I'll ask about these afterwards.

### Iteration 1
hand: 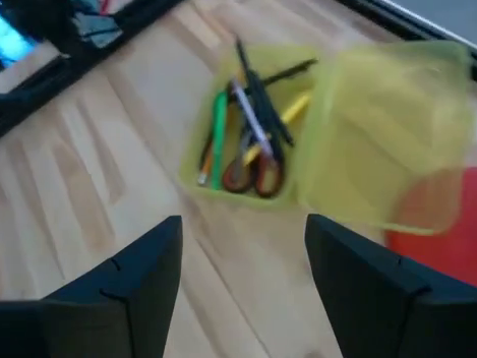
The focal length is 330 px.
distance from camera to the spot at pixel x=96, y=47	22.4 inches
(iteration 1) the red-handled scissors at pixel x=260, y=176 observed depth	15.5 inches

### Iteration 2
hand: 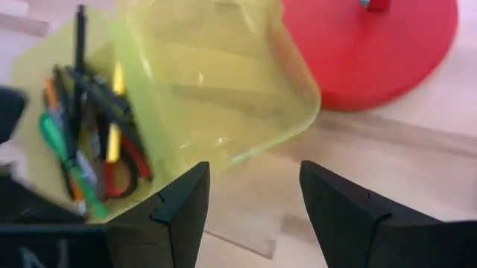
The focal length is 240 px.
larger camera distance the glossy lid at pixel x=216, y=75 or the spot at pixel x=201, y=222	the glossy lid at pixel x=216, y=75

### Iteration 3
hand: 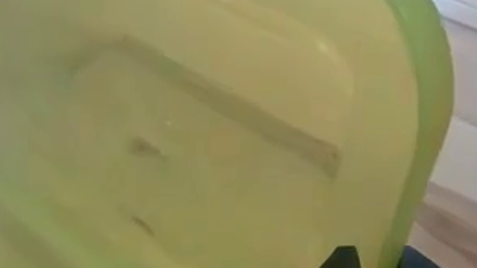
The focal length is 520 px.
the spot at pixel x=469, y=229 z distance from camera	7.7 inches
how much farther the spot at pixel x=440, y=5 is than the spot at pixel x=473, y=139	2.1 inches
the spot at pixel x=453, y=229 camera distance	7.8 inches

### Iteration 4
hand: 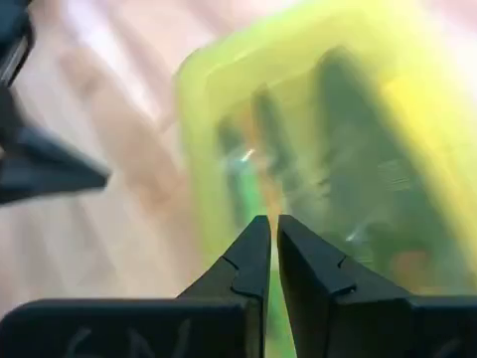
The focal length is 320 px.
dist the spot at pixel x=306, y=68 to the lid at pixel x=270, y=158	2.6 inches
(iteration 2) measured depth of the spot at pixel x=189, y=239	3.0 inches
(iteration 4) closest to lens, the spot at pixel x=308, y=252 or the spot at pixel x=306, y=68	the spot at pixel x=308, y=252
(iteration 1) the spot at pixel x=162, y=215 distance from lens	16.5 inches
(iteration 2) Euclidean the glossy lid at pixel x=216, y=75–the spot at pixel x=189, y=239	7.9 inches
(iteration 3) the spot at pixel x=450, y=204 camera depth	8.0 inches
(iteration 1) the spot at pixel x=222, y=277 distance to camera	14.3 inches
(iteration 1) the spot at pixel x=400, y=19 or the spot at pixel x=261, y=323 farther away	the spot at pixel x=400, y=19
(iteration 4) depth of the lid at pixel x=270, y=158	8.4 inches
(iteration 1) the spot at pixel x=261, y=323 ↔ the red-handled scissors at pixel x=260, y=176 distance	6.3 inches
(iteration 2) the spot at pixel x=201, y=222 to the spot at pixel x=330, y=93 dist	6.0 inches
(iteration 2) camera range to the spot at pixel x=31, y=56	13.0 inches
